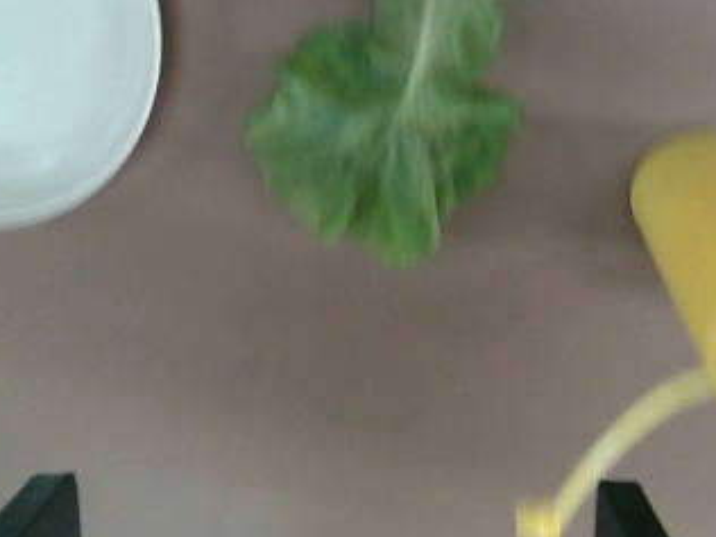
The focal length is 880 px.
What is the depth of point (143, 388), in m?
0.490
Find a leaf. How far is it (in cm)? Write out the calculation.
Location: (381, 132)
Opposite edges: (297, 215), (500, 12)
Apparent size = √((500 - 297)² + (215 - 12)²) = 287 px
Real size ≈ 13.9 cm
Distance = focal length · real size / apparent size = 880 · 13.9 / 287 = 42.6 cm
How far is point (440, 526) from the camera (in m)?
0.522
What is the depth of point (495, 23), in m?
0.396
